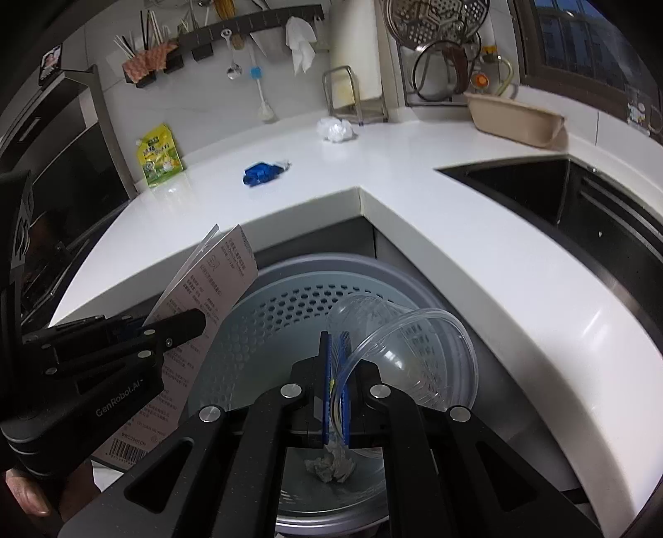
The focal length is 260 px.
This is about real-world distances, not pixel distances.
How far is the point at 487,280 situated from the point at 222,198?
32.3cm

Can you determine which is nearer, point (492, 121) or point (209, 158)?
point (492, 121)

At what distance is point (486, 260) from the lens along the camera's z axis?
144mm

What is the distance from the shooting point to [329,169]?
313 millimetres

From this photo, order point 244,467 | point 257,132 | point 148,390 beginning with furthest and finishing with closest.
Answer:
1. point 257,132
2. point 148,390
3. point 244,467

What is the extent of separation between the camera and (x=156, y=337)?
0.108m

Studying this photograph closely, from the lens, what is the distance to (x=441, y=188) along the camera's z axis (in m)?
0.225

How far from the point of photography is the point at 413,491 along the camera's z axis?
40mm

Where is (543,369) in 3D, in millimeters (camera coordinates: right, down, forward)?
(108, 44, 91)

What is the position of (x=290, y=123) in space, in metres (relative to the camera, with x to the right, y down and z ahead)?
(-0.132, -0.495, 0.672)

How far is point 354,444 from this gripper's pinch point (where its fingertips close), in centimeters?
6.3

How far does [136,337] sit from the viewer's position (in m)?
0.106

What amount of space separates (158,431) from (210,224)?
0.216 m

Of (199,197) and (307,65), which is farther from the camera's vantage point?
(307,65)

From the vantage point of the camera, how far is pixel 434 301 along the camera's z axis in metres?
0.208

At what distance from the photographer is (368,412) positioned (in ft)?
0.249

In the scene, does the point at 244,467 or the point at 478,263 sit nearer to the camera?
the point at 244,467

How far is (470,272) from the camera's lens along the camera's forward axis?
5.49 inches

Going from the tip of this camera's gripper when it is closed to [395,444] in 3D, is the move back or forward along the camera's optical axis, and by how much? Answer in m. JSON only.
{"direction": "back", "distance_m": 0.073}

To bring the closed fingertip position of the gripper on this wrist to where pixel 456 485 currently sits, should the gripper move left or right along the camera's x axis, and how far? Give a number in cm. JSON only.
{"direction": "right", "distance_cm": 3.2}

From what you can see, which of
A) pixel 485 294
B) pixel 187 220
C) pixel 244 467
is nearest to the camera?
pixel 244 467

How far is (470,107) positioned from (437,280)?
480 mm

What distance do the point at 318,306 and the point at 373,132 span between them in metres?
0.393

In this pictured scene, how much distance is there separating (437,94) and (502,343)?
25.43 inches

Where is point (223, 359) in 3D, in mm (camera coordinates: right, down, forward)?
(-128, 90, 272)

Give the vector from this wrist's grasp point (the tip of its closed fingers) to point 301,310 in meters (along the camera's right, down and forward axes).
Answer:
(-0.042, -0.001, 0.196)

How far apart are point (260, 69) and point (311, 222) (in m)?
0.650
